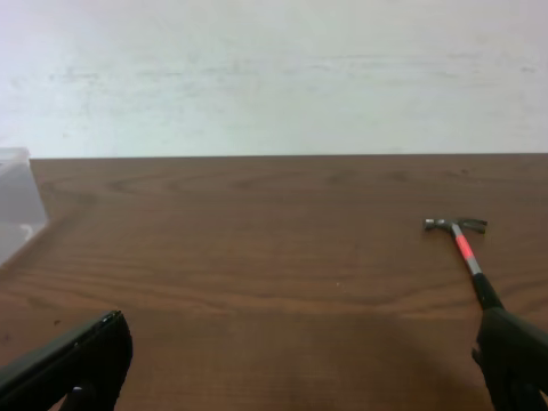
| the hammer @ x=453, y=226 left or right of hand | right |
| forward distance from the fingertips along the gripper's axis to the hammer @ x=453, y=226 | 29.4 cm |
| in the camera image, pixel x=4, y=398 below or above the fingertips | below |
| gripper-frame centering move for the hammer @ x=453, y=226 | 17.3 cm right / 12.3 cm down |
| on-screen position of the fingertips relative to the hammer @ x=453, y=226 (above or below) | below |
